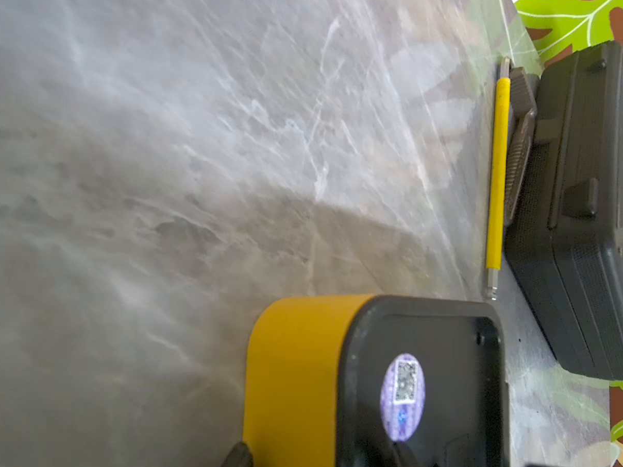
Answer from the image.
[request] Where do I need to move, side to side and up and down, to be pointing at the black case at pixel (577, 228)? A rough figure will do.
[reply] Right: 7 in, then up: 0 in
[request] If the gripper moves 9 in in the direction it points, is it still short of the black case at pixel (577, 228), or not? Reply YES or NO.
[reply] NO
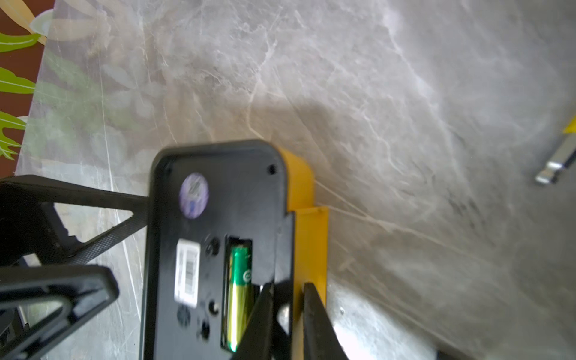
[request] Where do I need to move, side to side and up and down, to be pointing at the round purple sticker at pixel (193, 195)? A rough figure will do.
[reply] Left: 2 in, then up: 1 in
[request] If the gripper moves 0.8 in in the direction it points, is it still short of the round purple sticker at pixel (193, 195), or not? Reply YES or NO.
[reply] YES
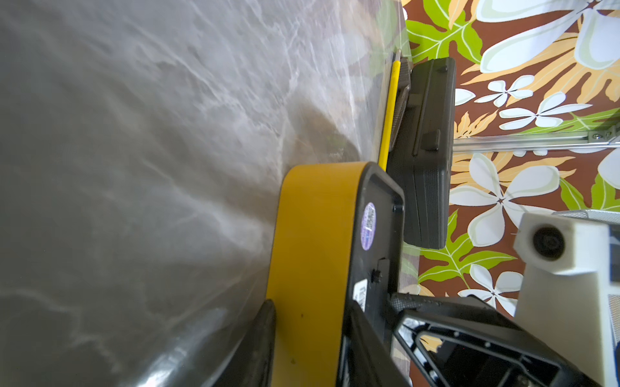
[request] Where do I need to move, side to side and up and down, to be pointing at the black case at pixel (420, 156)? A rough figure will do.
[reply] Right: 5 in, then up: 0 in
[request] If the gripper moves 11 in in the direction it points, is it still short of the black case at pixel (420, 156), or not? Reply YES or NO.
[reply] NO
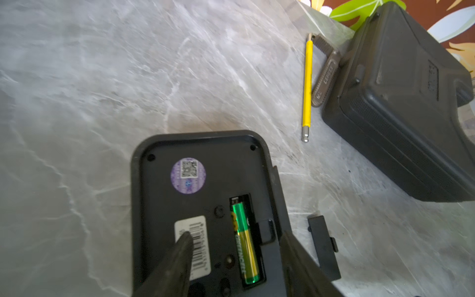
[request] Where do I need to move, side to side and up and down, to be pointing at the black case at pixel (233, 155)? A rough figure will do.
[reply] Left: 0 in, then up: 1 in
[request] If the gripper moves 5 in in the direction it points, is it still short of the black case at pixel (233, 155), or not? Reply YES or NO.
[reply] NO
